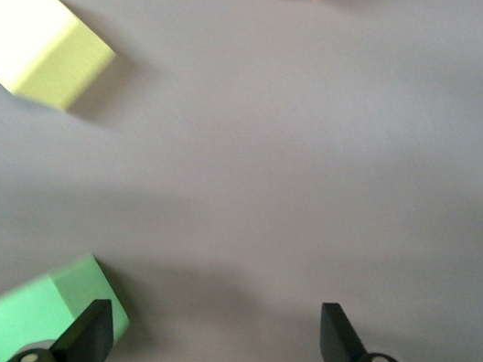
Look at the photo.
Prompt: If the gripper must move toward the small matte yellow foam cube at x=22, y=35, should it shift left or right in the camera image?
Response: left

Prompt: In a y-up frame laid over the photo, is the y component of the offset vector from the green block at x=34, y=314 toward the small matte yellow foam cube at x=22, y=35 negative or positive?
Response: positive

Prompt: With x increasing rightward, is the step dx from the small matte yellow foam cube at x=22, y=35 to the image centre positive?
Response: yes

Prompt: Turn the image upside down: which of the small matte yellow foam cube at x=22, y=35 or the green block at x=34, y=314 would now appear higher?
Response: the green block

